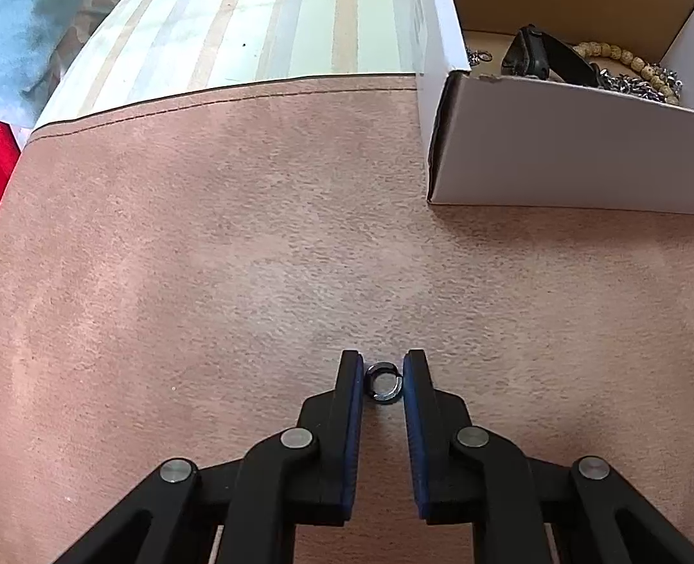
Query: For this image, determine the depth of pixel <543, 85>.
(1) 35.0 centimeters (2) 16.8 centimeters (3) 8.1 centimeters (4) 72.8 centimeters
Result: 3
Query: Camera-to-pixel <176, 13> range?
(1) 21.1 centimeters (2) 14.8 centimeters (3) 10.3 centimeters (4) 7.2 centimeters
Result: 1
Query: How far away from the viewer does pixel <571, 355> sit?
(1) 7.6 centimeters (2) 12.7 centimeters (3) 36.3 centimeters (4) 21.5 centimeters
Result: 2
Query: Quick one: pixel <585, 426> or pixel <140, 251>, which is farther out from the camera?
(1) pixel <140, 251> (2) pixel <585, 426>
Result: 1
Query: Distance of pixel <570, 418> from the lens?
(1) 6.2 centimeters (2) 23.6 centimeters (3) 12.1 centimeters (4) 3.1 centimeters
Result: 3
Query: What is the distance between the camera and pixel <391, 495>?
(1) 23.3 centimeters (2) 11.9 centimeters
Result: 2
